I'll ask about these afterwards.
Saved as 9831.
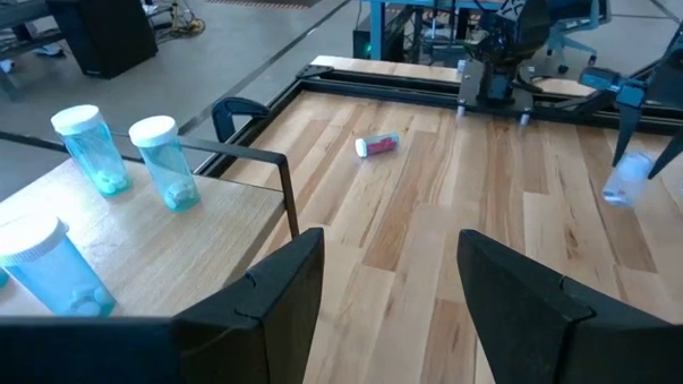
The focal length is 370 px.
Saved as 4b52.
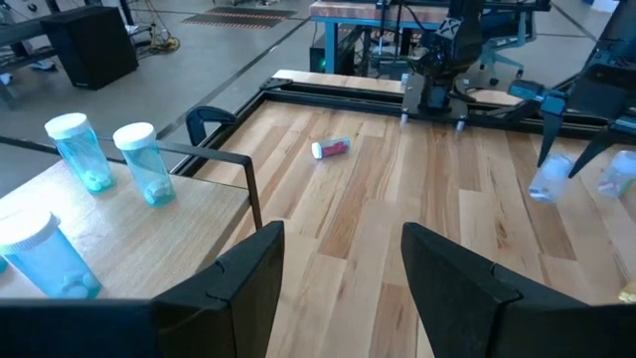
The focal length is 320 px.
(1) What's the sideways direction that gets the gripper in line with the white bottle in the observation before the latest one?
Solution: right
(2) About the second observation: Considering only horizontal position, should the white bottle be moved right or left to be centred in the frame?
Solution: left
